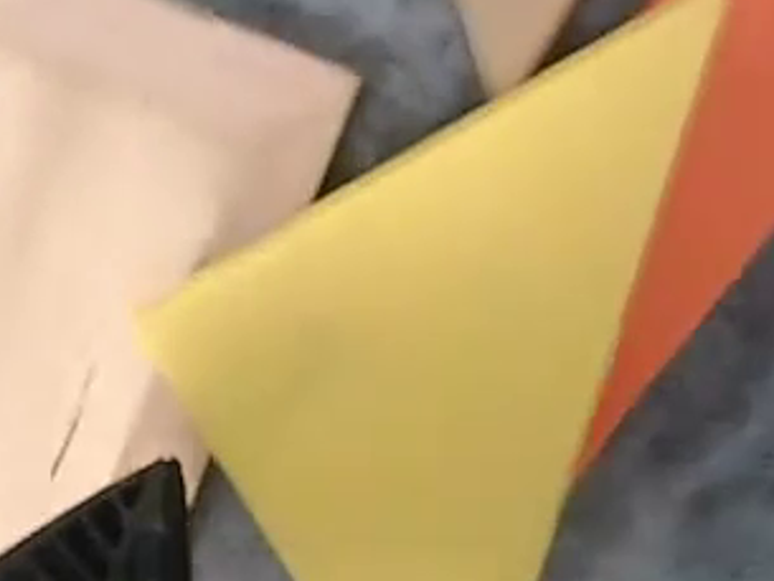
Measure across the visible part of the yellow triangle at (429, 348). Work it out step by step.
Actual size ≈ 4.4 cm
Endpoints: (202, 274), (595, 403)
Size in pixels = √((595 − 202)² + (403 − 274)²) = 414 px
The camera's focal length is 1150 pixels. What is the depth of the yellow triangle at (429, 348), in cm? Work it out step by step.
Distance from the camera = focal length × actual size ÷ size in pixels = 1150 × 4.4 ÷ 414 = 12.2 cm
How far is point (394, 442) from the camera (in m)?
0.125
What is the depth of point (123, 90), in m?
0.134
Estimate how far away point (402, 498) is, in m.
0.126
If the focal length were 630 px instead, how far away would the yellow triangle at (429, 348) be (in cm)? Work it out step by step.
Distance from the camera = focal length × actual size ÷ size in pixels = 630 × 4.4 ÷ 414 = 6.7 cm
